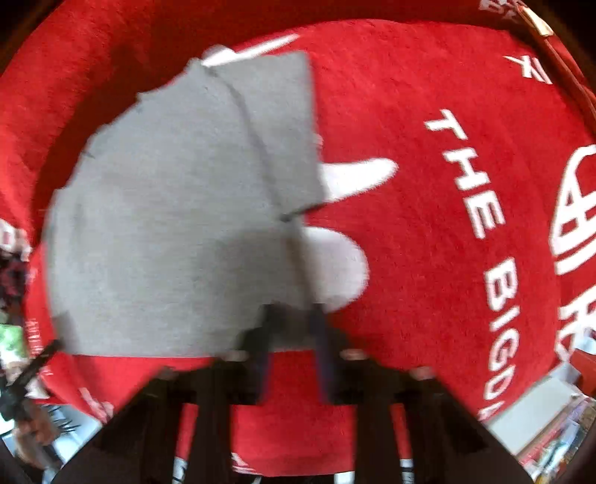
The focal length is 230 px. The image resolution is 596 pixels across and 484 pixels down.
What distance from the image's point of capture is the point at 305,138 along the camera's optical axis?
138mm

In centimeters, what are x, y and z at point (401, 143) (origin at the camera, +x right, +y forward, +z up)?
(7.6, 13.4, 7.7)

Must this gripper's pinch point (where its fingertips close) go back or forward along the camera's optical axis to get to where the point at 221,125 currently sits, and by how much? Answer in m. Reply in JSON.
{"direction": "forward", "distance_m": 0.028}

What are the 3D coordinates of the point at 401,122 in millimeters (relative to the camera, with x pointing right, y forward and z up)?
(81, 136, 97)

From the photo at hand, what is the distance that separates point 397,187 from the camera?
5.23 inches

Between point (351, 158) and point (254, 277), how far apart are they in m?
0.10

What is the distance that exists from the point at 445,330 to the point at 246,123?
20.4 centimetres

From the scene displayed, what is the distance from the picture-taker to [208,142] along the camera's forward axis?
0.16 meters

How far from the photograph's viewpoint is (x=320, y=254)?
138 millimetres

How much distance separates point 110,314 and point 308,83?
261 mm

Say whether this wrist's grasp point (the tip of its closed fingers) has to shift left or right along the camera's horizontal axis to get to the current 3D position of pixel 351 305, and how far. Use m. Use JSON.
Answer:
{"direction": "right", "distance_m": 0.034}

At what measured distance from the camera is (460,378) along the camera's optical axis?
0.387 feet

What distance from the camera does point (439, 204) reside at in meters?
0.13

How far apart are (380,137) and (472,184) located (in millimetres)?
76

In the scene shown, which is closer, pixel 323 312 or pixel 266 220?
pixel 323 312

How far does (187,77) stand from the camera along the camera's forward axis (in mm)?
175

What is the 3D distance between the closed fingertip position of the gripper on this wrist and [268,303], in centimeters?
2.1

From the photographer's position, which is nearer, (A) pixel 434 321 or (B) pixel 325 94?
(A) pixel 434 321

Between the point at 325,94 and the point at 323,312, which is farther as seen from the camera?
the point at 325,94

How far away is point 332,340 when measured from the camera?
0.311 feet

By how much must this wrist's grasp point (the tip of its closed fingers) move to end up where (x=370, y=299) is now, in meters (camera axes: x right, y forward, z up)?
(0.046, 0.003, 0.009)

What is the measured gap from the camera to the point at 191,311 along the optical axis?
148 mm

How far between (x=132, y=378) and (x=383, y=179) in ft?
0.93

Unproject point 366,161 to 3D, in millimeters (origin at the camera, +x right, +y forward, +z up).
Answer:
(49, 138, 61)

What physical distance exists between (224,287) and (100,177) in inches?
8.31
